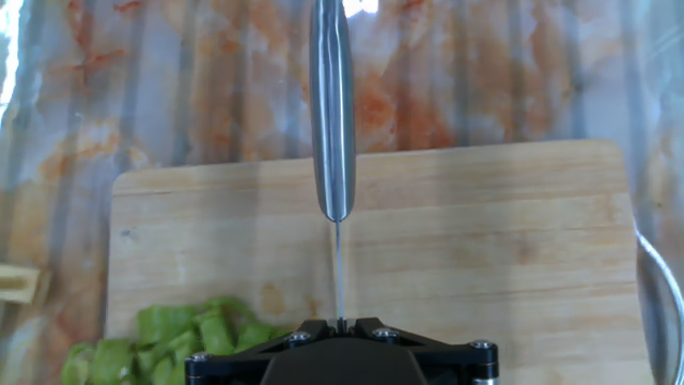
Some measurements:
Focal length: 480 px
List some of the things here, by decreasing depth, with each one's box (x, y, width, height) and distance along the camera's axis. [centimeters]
- light wooden object: [0, 264, 49, 40]; 31.4 cm
- wooden cutting board: [106, 140, 546, 245]; 30.6 cm
- green vegetable piece: [202, 297, 54, 25]; 29.6 cm
- green vegetable piece: [137, 306, 60, 40]; 29.0 cm
- green vegetable piece: [136, 343, 33, 39]; 28.9 cm
- green vegetable piece: [169, 329, 33, 36]; 28.8 cm
- green vegetable piece: [91, 339, 45, 46]; 28.8 cm
- green vegetable piece: [235, 323, 38, 30]; 28.7 cm
- green vegetable piece: [195, 309, 40, 46]; 28.4 cm

